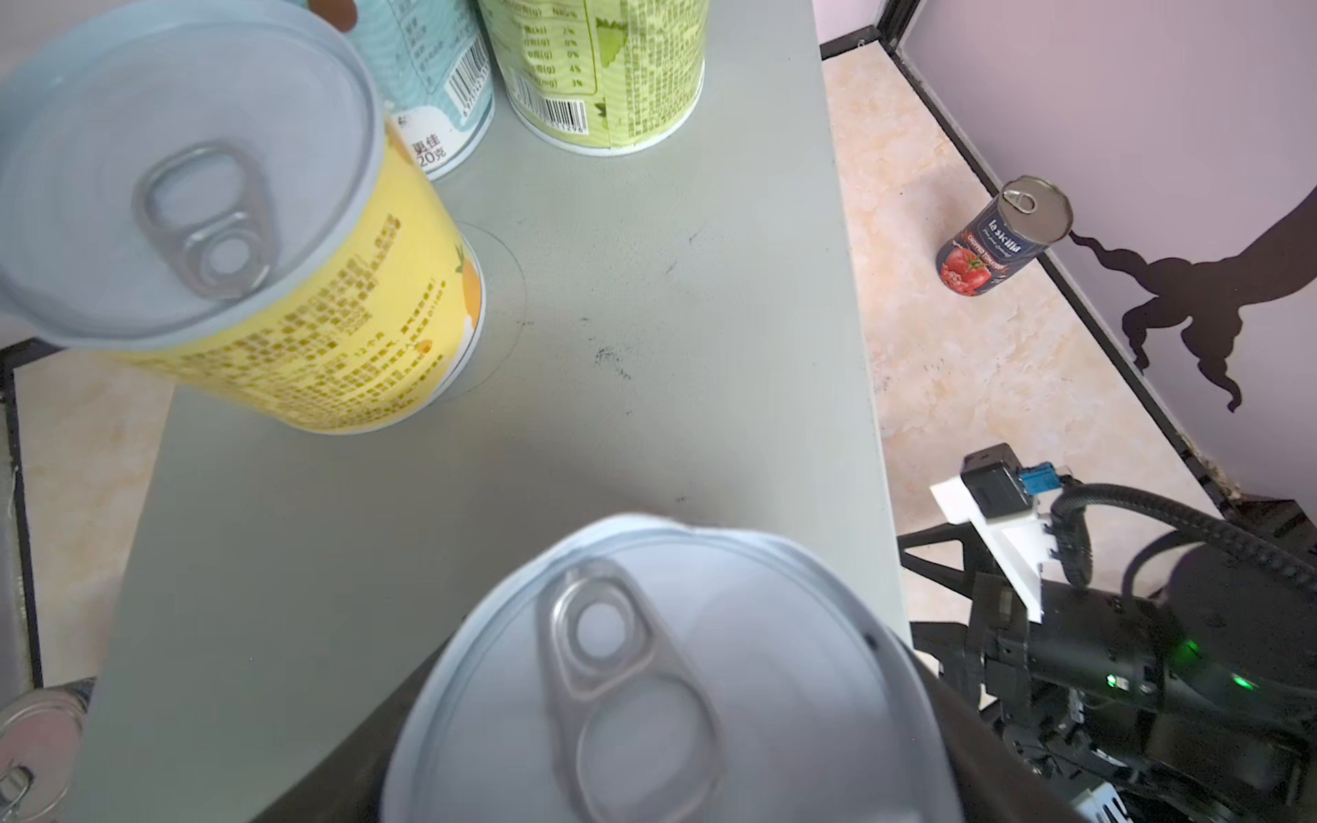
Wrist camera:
The image puts the blue can at x=1026, y=218 at a depth of 0.454 m.
The width of the blue can at x=1026, y=218 is 0.067 m.
